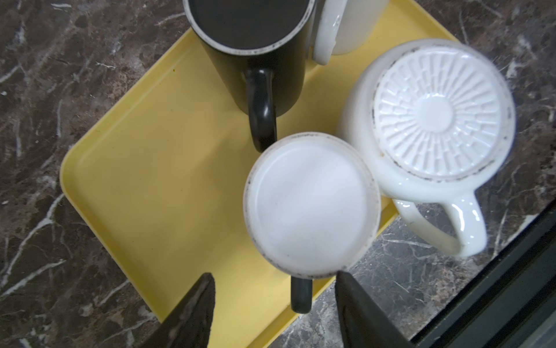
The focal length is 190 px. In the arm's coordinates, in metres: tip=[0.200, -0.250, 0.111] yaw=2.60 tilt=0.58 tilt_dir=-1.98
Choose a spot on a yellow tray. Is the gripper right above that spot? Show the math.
Yellow tray: pixel (153, 175)
Where the gripper would land: (282, 240)
Error right in the image ~ -0.138 m
Error up in the image ~ 0.062 m
Image right, in the arm's axes = (cos(yaw), sin(yaw)) = (cos(2.60), sin(2.60)) = (-0.857, 0.516)
Image up, in the arm's axes = (-sin(yaw), cos(yaw)) = (-0.516, -0.857)
Move = error right * image right + error up * image up = -0.138 * (-0.857, 0.516) + 0.062 * (-0.516, -0.857) = (0.086, -0.124) m
Target = tip + move = (0.200, -0.250) + (0.086, -0.124) = (0.286, -0.374) m
Length of the move = sqrt(0.086**2 + (-0.124)**2) = 0.151 m
Lined up (within 0.02 m)? 0.151 >= 0.02, so no
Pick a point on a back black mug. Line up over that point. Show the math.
Back black mug: pixel (255, 35)
Where the gripper would land: (282, 240)
Error right in the image ~ -0.010 m
Error up in the image ~ 0.126 m
Image right, in the arm's axes = (cos(yaw), sin(yaw)) = (cos(2.60), sin(2.60)) = (-0.857, 0.516)
Image up, in the arm's axes = (-sin(yaw), cos(yaw)) = (-0.516, -0.857)
Move = error right * image right + error up * image up = -0.010 * (-0.857, 0.516) + 0.126 * (-0.516, -0.857) = (-0.056, -0.113) m
Target = tip + move = (0.200, -0.250) + (-0.056, -0.113) = (0.144, -0.363) m
Length of the move = sqrt((-0.056)**2 + (-0.113)**2) = 0.126 m
Lined up to begin with (within 0.02 m)? 0.126 >= 0.02, so no
